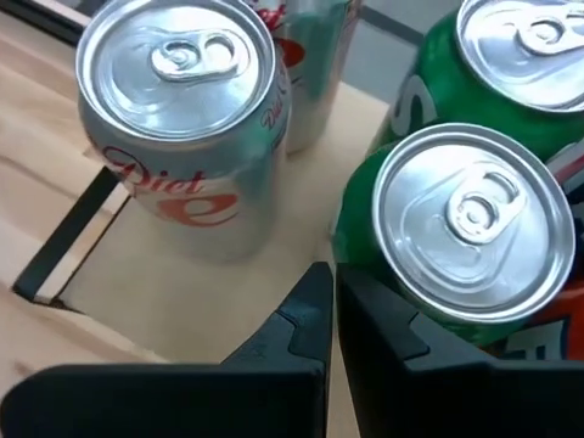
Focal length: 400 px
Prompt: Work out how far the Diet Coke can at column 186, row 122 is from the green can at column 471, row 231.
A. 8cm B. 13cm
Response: A

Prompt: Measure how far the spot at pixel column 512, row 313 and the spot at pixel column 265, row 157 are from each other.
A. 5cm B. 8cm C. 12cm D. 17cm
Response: B

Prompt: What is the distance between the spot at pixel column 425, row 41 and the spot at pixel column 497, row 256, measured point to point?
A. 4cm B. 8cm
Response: B

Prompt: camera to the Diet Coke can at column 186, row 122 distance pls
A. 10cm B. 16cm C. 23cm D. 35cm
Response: A

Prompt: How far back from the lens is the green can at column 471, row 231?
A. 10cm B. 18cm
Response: A

